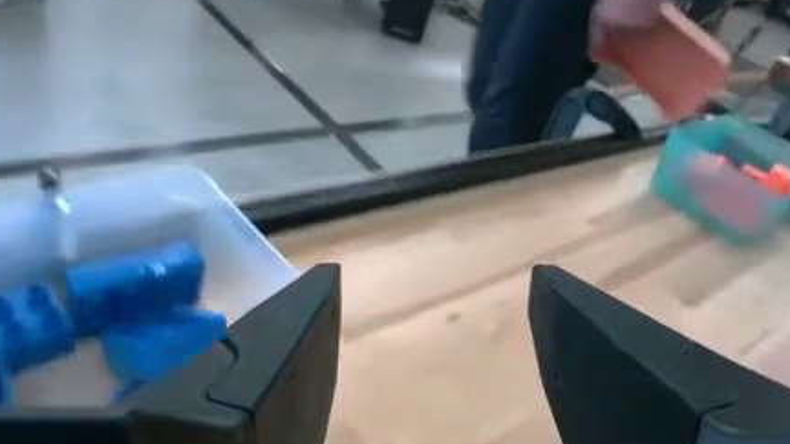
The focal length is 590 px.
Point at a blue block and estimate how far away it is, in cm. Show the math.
Location: (128, 287)
Edge pixels: (127, 256), (145, 316)
Apparent size = √((145 - 127)² + (316 - 256)²) = 63 px
Physical size ≈ 3.0 cm
Distance = focal length × physical size / apparent size = 590 × 3.0 / 63 = 28.1 cm
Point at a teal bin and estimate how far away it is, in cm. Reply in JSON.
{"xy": [703, 185], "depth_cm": 59.4}
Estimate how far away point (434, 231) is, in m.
0.452
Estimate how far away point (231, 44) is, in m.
2.886
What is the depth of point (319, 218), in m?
0.417
